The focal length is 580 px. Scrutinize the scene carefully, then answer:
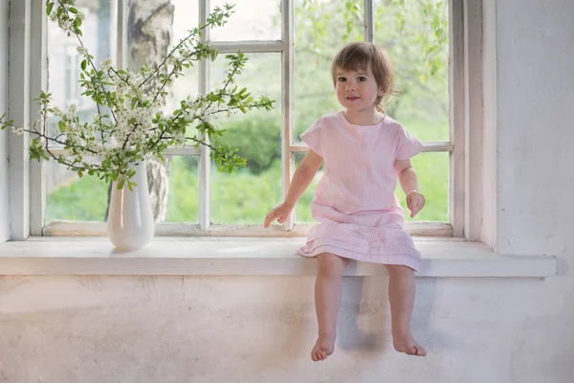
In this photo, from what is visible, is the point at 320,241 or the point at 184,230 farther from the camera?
the point at 184,230

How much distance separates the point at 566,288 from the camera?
164 cm

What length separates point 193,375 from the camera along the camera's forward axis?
1692mm

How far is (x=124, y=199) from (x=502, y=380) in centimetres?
121

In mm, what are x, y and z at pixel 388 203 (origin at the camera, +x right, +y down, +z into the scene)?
(294, 35, 1668)

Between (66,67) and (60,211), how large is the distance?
48cm

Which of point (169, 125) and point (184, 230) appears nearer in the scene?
point (169, 125)

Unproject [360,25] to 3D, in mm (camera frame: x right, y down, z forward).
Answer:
(241, -546, 1901)

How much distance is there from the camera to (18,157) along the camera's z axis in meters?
1.85

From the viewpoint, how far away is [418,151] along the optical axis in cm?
169

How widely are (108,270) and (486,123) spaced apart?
1197mm

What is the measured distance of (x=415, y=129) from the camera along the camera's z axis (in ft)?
6.26

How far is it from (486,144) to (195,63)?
97 centimetres

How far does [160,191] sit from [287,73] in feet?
1.91

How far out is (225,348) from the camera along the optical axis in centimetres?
169

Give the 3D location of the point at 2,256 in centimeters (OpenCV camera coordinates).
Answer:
(-81, 18, 165)

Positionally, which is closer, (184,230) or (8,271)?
(8,271)

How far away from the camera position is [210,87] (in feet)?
6.33

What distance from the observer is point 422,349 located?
1479 mm

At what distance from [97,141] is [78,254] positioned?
422mm

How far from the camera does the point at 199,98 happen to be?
65.4 inches
